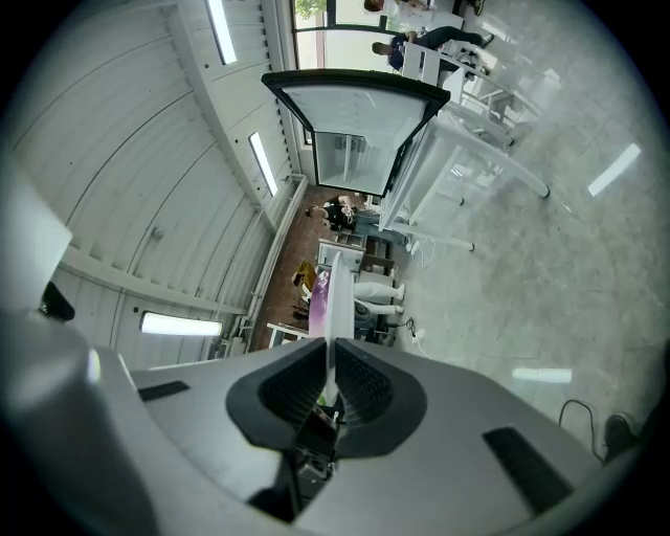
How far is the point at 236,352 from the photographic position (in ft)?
8.271

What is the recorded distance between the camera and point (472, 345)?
0.820m

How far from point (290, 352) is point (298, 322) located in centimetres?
331.9

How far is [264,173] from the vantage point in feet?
7.396

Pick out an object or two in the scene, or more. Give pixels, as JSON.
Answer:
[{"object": "eggplant", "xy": [317, 291]}]

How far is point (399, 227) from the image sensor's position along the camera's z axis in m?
1.070

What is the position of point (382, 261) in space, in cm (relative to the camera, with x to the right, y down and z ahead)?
(98.6, -7.5, 317.9)

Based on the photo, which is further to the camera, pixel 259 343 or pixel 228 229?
pixel 259 343

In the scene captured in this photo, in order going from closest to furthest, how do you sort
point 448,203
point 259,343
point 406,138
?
1. point 406,138
2. point 448,203
3. point 259,343

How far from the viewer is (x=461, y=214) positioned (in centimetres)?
121.6

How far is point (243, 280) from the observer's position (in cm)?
297.9

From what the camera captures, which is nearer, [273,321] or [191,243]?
[191,243]

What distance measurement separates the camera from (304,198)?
426.3 centimetres

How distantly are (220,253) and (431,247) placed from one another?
9.999 feet

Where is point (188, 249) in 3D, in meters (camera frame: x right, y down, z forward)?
(-1.882, -0.196, 1.613)

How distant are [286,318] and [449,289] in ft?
9.661

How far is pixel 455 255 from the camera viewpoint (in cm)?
123.9

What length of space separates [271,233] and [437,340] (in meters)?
3.774
